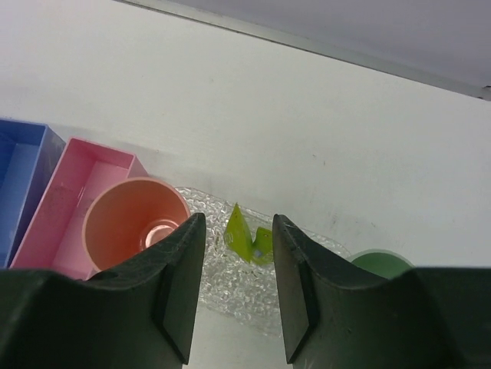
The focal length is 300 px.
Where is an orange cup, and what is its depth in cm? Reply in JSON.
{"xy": [140, 211], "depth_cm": 31.7}
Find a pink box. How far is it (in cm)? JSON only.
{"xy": [89, 168], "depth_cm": 37.1}
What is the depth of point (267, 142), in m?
0.416
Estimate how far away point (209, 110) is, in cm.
42.1
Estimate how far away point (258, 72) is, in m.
0.445
